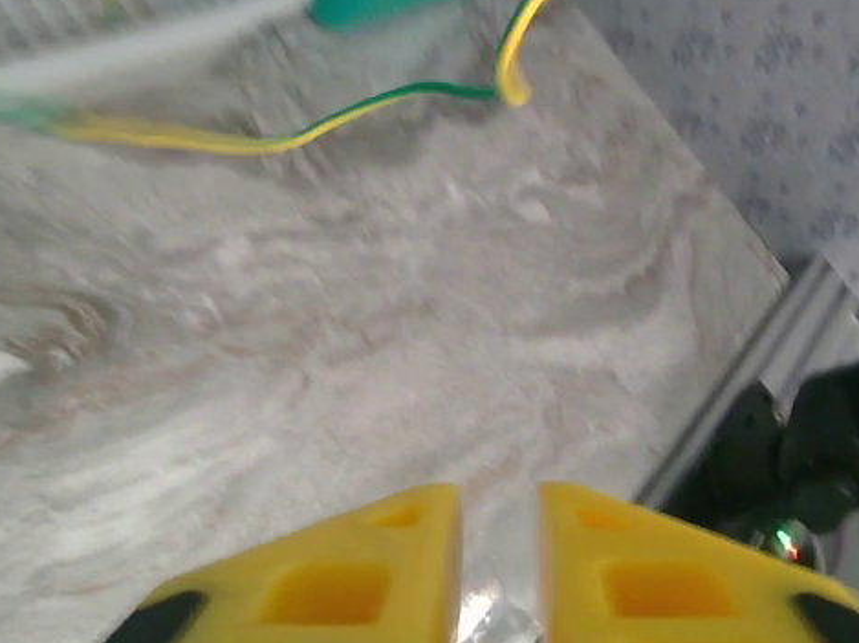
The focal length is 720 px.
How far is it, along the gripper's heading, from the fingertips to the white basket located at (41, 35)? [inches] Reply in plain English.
In the gripper's forward direction, the gap from the tips to the white basket located at (41, 35) measures 14.1in.
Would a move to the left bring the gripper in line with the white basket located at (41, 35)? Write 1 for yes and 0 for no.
1
